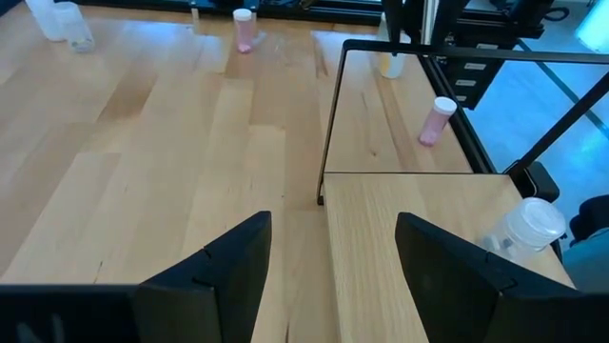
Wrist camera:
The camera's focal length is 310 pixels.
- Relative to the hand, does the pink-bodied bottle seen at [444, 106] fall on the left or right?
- Right.
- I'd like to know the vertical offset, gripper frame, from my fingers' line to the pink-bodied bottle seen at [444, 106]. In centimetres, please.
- Up: 0.8 centimetres.
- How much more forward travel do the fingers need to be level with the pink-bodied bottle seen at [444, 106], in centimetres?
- Roughly 27.4 centimetres.
